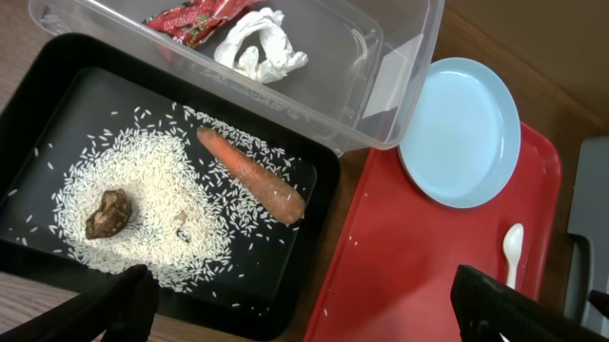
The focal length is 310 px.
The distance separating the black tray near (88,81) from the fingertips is 29 centimetres.
